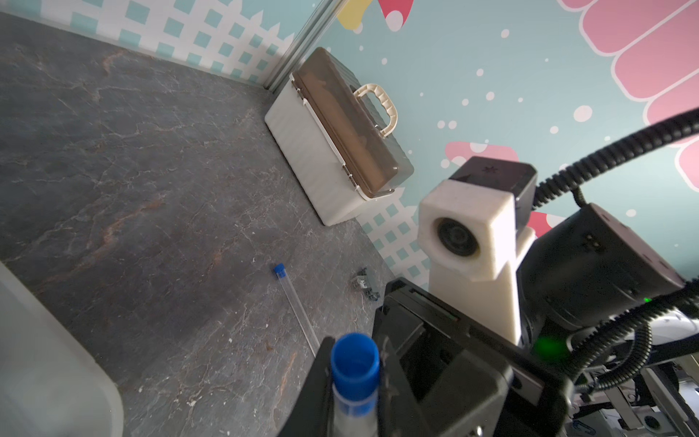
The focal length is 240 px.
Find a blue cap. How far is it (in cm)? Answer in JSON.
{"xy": [355, 351], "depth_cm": 7.7}
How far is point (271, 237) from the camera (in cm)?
42.9
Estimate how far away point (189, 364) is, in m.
0.254
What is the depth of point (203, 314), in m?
0.287
